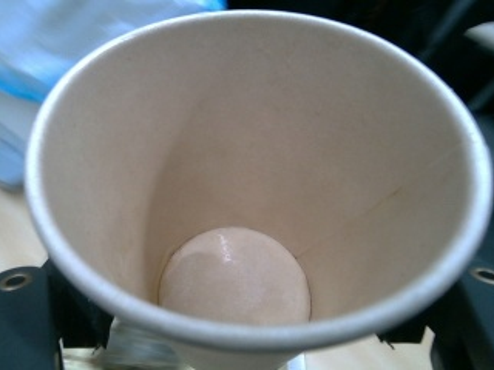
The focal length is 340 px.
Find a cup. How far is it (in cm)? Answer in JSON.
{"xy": [261, 154], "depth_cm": 12.5}
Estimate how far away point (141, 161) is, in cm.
10.3
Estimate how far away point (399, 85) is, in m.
0.077
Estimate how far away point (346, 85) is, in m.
0.088
